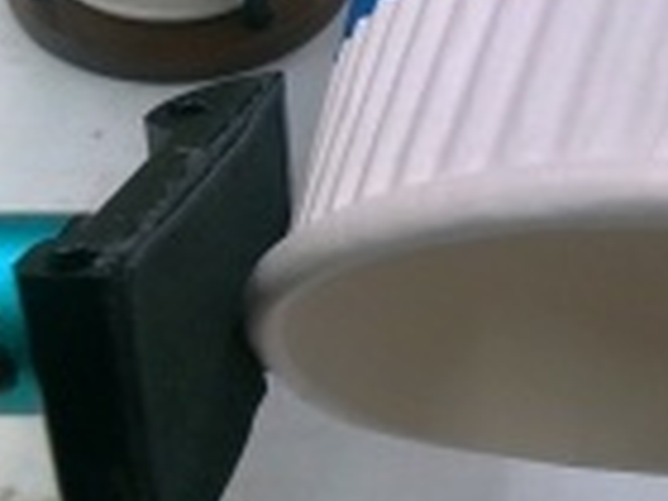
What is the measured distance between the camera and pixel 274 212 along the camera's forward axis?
0.099m

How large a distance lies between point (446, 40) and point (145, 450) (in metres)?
0.037

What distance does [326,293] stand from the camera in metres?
0.085

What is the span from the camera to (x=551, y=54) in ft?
0.216

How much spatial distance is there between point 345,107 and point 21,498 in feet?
0.615

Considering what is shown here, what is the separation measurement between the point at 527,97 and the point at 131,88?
25.4cm

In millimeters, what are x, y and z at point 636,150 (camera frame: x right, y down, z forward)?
(18, -6, 61)

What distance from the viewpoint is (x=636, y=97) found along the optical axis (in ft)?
0.204

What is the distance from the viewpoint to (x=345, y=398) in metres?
0.097

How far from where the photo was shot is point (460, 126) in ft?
0.221

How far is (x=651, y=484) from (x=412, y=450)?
0.180 feet

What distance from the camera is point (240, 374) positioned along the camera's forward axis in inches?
3.72

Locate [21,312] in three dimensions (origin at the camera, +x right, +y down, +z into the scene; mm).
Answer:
(-21, 4, 78)

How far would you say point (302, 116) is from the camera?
0.981 ft

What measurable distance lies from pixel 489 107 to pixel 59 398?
37 mm

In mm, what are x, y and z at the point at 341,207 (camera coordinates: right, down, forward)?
(1, -3, 73)

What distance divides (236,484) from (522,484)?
63 millimetres

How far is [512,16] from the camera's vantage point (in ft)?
0.226
